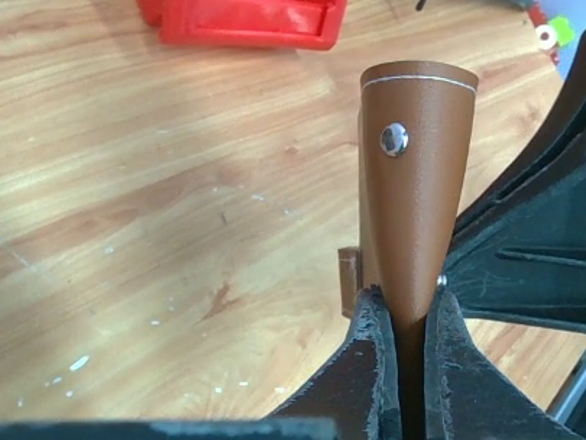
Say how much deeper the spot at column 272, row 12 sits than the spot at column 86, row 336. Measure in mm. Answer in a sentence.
The spot at column 272, row 12 is farther from the camera than the spot at column 86, row 336 by 78 millimeters.
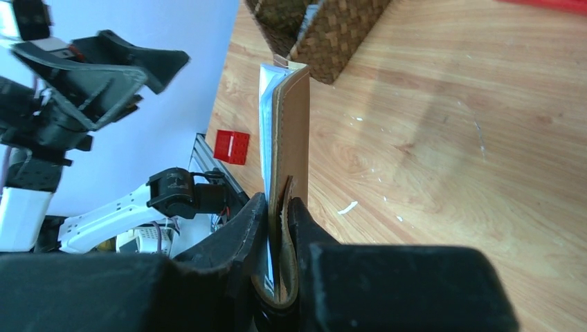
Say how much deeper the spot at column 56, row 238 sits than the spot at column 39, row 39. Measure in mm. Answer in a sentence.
The spot at column 56, row 238 is farther from the camera than the spot at column 39, row 39 by 220 millimeters.
